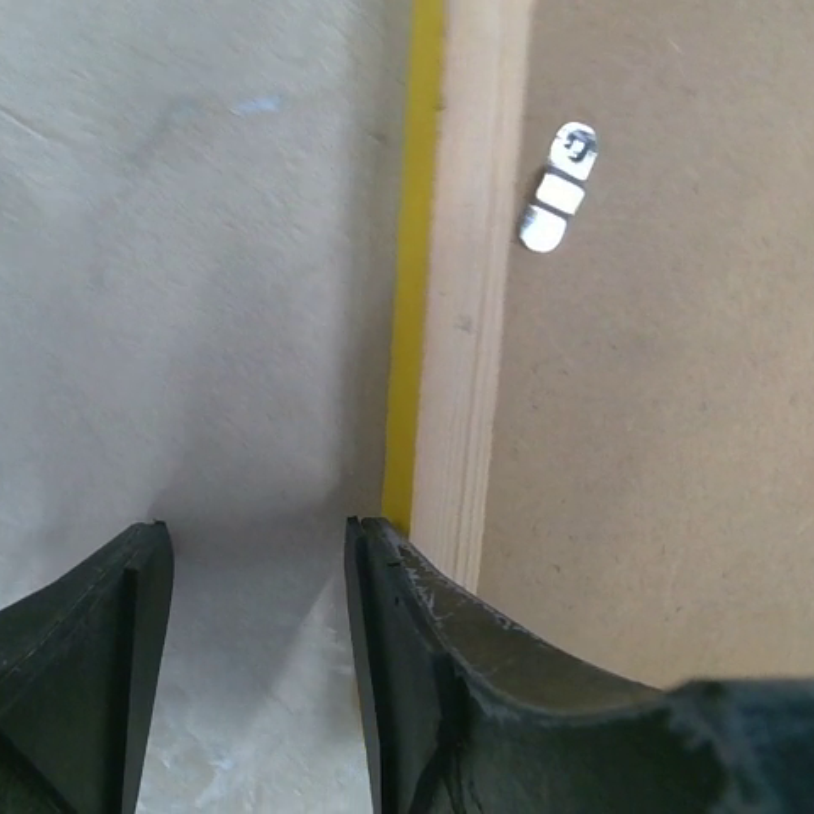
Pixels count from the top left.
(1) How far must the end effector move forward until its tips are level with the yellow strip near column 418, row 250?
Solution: 0.033 metres
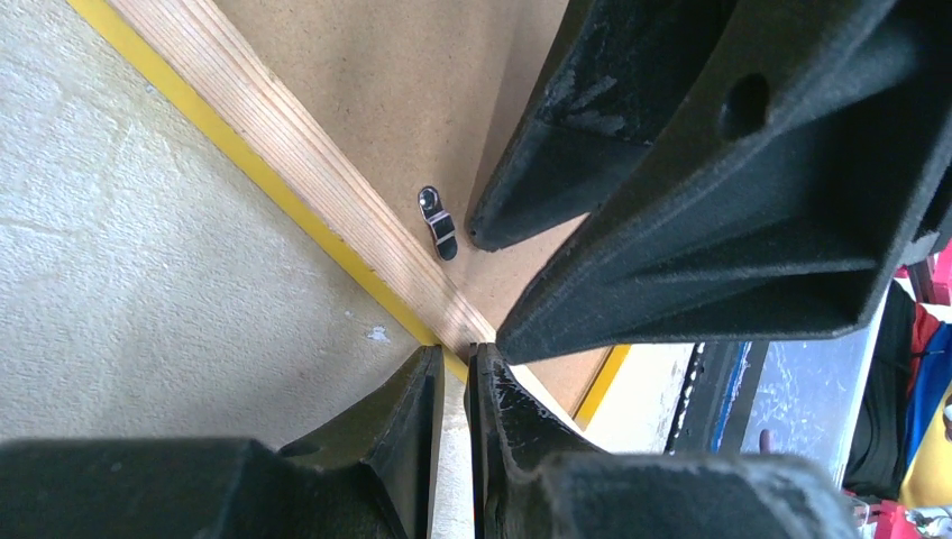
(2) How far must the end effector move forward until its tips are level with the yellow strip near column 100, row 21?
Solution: 0.017 metres
